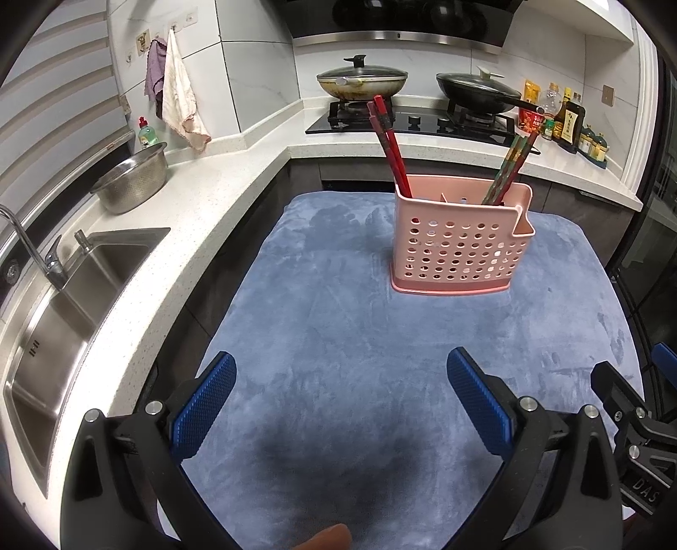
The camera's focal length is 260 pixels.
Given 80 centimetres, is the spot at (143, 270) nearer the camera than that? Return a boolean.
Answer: true
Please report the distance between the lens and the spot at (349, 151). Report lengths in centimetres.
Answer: 63.5
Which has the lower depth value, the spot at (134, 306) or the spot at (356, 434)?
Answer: spot at (356, 434)
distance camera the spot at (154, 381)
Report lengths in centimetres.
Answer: 26.7
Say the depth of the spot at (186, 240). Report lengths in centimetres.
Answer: 38.0
